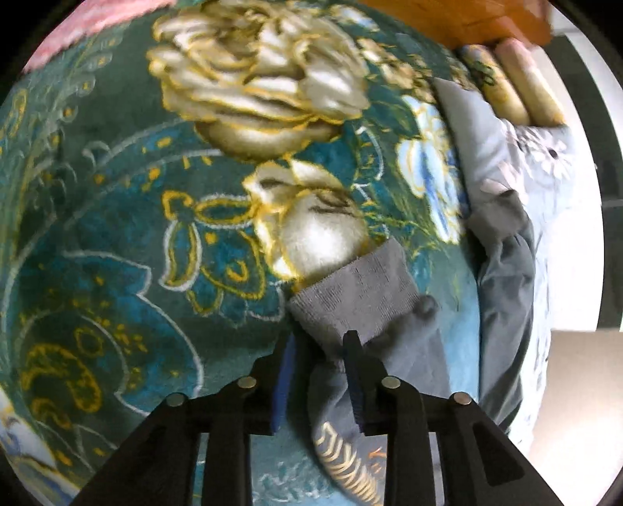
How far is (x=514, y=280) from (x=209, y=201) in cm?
42.6

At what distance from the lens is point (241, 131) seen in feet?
0.446

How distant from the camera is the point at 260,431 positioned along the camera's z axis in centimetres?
6.8

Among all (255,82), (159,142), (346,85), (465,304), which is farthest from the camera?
(465,304)

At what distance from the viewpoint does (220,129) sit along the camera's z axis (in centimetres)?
12.8

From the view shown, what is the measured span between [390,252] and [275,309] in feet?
0.336

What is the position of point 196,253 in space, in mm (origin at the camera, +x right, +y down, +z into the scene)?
(-68, -12, 122)

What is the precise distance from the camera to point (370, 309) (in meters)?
0.170

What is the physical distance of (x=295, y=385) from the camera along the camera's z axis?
0.147m

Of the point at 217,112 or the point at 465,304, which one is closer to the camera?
the point at 217,112

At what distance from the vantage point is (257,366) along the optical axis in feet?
0.297

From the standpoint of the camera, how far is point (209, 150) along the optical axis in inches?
4.91

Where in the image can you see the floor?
[584, 241]

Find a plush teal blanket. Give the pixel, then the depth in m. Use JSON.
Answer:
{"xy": [129, 218], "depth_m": 0.100}

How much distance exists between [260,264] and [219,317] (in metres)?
0.040

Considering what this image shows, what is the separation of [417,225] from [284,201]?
154 millimetres

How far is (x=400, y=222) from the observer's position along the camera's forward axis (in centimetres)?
22.0

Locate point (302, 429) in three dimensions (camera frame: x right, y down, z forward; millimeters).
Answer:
(-10, 112, 146)

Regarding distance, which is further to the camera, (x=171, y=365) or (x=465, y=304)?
(x=465, y=304)
